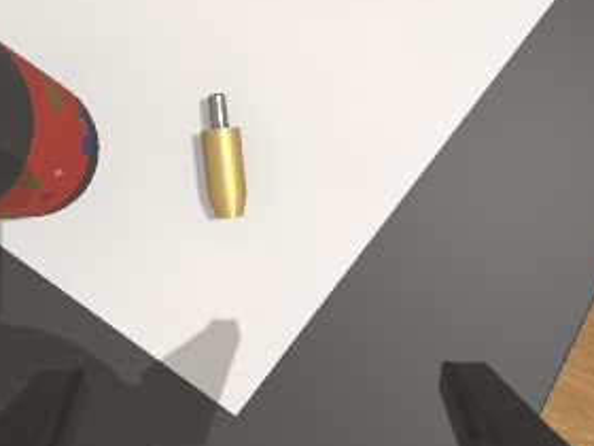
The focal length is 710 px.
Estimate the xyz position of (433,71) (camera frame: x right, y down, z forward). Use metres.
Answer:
(0.044, -0.049, 0.235)

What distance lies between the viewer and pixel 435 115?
0.772 feet

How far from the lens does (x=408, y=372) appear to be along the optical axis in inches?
9.32

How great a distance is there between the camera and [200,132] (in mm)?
228

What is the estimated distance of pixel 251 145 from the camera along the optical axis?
230mm

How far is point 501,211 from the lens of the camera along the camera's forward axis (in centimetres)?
23.8

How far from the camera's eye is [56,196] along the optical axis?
19.6cm

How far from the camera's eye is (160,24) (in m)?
0.227

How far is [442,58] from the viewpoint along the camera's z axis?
0.235m
